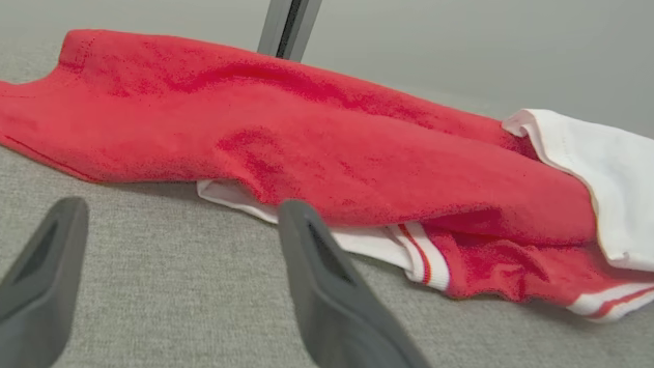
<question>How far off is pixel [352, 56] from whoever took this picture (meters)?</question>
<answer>0.77 meters.</answer>
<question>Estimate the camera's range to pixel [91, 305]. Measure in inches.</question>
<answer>7 inches.</answer>
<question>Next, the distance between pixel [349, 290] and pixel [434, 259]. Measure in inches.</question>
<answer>6 inches.</answer>
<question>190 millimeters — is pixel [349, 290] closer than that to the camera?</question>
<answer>Yes.</answer>
